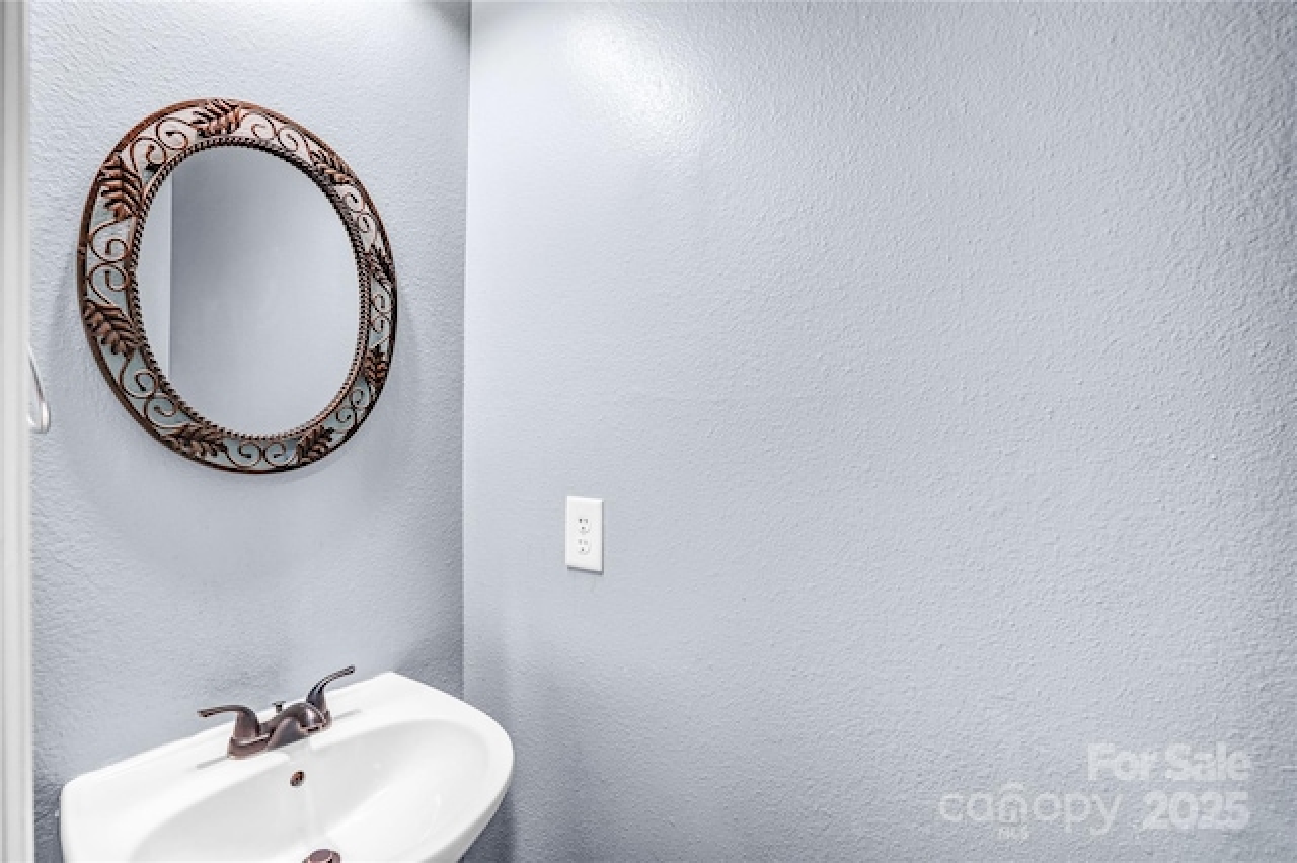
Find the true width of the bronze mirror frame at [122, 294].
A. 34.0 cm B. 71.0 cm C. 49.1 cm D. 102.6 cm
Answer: C.
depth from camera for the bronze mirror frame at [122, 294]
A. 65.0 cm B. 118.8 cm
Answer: B.
